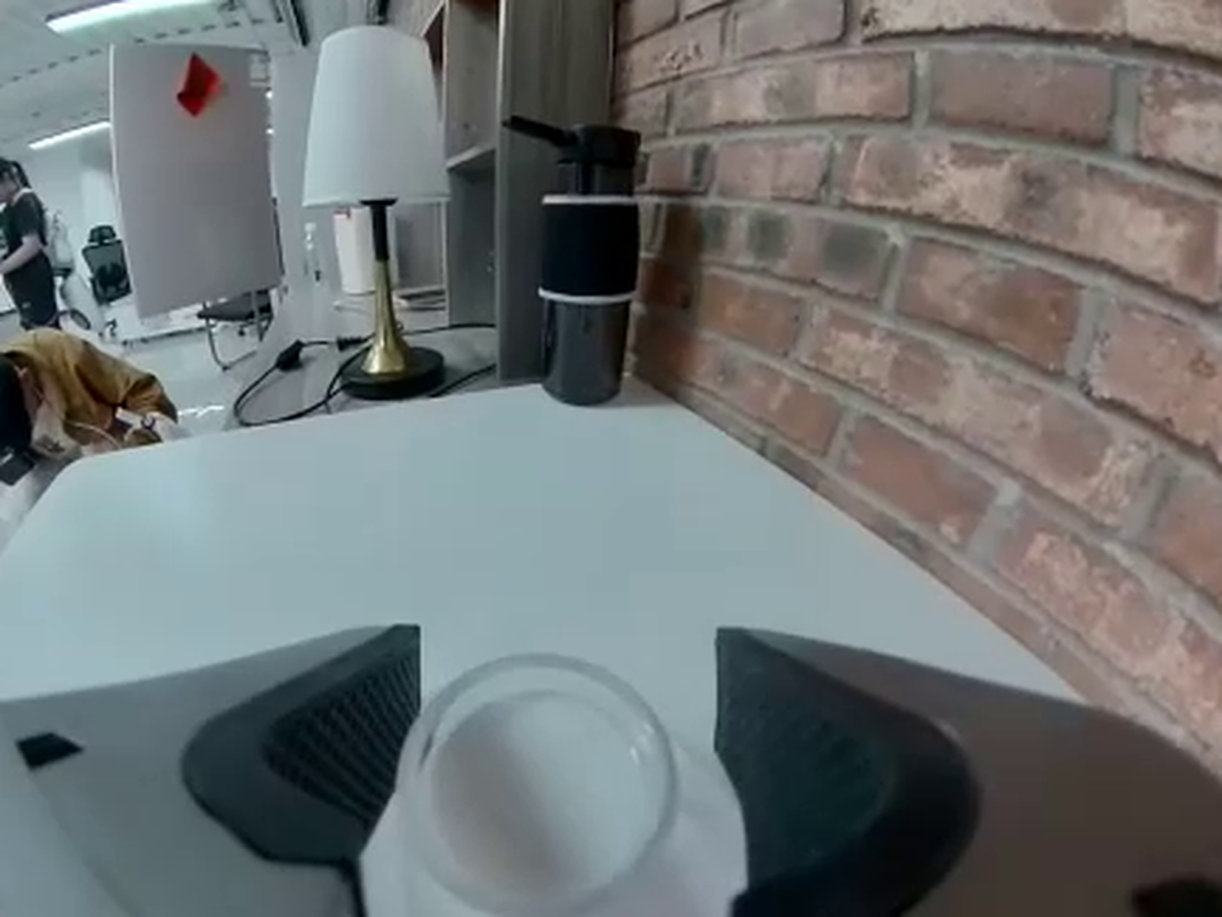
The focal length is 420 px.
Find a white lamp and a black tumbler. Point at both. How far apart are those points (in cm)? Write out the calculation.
White lamp: at (371, 134), depth ≈ 34.1 cm
Black tumbler: at (591, 218), depth ≈ 33.3 cm
Gap across the image ≈ 23.1 cm
Depth gap = 34.1 − 33.3 = 0.8 cm
Distance = √(gap across the image² + depth gap²) = √(23.1² + 0.8²) = 23.1 cm
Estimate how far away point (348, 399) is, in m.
0.46
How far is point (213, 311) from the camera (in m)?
2.36
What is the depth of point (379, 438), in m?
0.35
